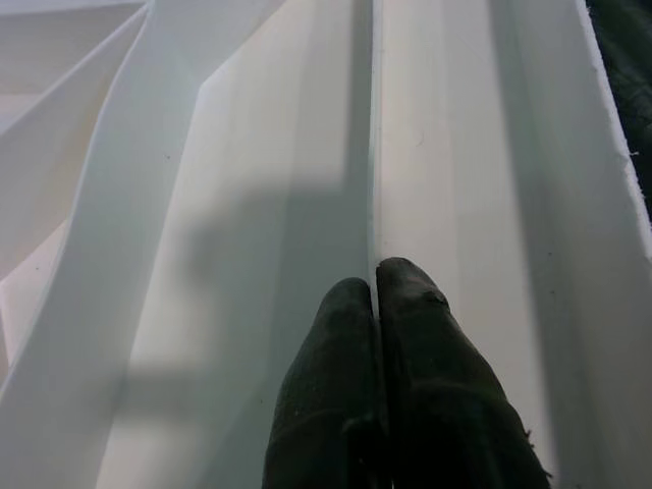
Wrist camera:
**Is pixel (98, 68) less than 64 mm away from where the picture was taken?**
no

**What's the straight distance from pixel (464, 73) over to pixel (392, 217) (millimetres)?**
About 58 mm.

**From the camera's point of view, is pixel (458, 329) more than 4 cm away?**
yes

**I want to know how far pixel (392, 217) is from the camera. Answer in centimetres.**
It's roughly 12.4 cm from the lens.

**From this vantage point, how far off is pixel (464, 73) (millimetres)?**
Pixel (464, 73) sits about 138 mm away.

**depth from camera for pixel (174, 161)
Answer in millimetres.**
152 mm.

